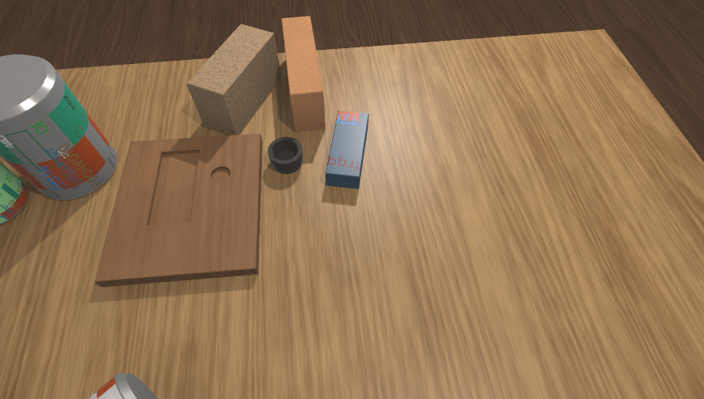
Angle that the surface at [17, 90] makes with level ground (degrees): 0
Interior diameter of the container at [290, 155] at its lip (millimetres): 26
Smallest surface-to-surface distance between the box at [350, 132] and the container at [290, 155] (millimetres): 26
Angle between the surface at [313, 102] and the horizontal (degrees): 90
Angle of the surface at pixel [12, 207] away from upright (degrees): 0
